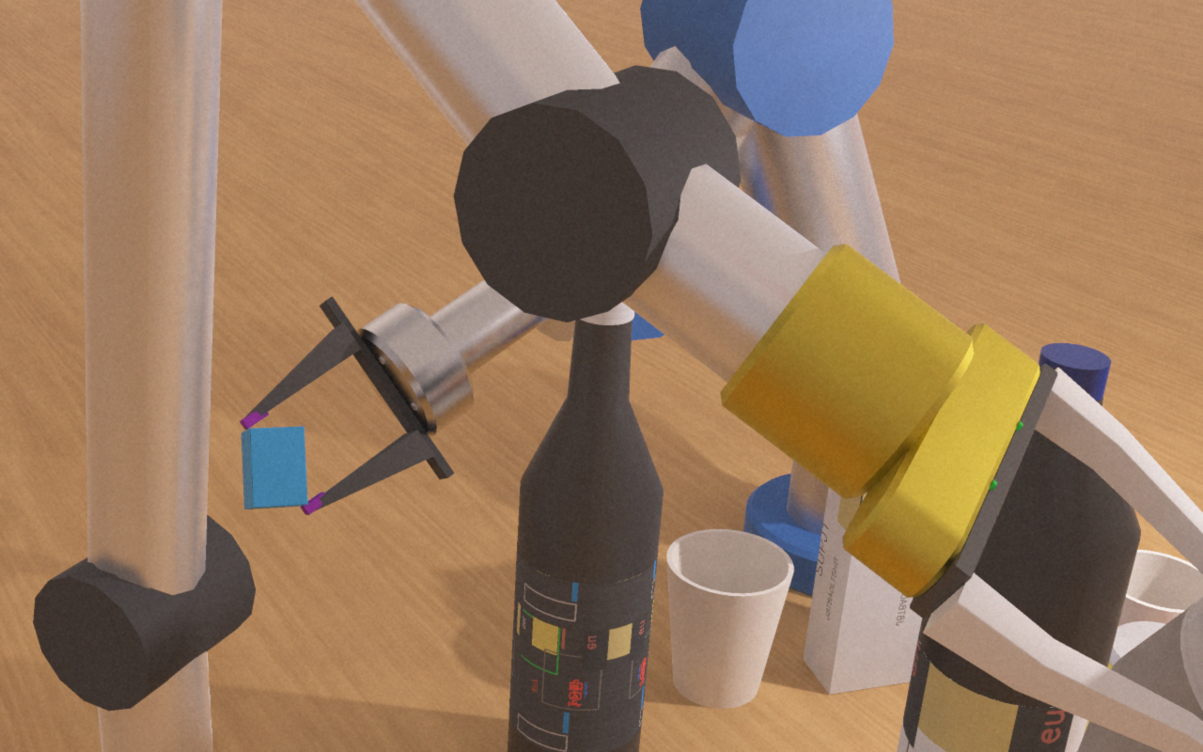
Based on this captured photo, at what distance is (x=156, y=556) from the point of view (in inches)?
24.20

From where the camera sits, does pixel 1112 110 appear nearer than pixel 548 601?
No

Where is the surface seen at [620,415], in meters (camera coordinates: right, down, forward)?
(0.010, 0.020, 0.710)

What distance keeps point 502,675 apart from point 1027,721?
361 millimetres

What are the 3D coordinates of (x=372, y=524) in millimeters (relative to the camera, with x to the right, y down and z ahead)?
(-172, 112, 1054)

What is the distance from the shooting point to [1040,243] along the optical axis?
1.817 meters

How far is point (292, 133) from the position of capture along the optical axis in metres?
2.073

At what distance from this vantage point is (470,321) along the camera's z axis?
0.871m

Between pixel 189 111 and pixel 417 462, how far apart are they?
0.358 metres

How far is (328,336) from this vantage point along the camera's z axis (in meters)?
0.847

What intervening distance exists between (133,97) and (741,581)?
52.2 centimetres

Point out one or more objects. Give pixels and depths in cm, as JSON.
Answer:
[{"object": "cup", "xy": [724, 622], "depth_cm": 84.1}, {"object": "block", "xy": [273, 467], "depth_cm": 81.8}]

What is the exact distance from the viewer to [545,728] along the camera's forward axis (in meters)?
0.762

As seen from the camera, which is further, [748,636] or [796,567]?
[796,567]

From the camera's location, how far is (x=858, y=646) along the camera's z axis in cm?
88.7

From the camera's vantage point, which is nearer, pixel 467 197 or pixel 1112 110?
pixel 467 197

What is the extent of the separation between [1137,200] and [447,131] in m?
1.029

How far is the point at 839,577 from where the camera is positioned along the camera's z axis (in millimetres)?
872
